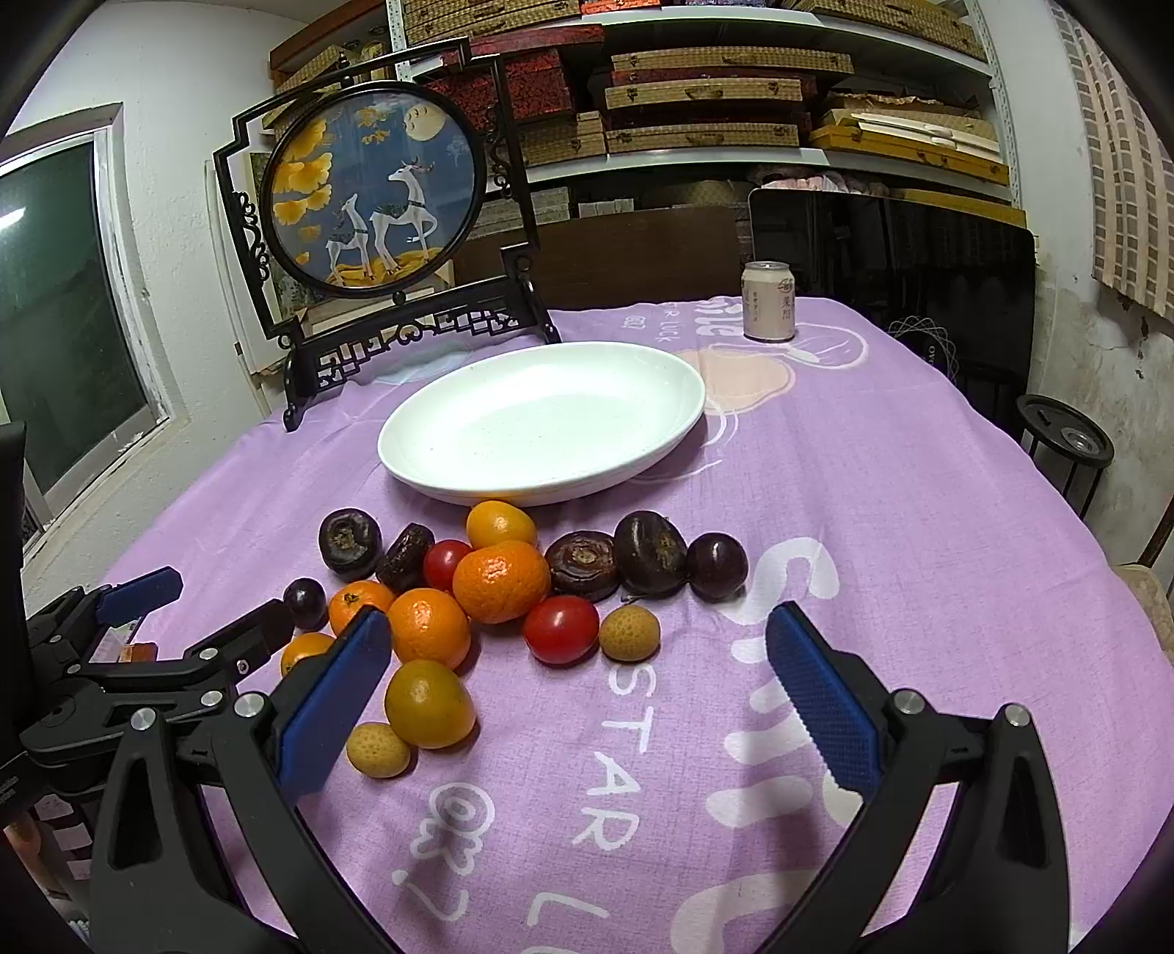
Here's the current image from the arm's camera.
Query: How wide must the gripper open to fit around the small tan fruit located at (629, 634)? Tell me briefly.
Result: I'd put it at 1.0 inches.
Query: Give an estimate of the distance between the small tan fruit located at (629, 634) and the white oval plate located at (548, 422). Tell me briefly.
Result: Around 9.1 inches, point to point.
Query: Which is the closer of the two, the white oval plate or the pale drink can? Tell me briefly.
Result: Pretty sure it's the white oval plate.
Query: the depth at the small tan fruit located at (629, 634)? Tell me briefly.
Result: Somewhere near 6.9 inches.
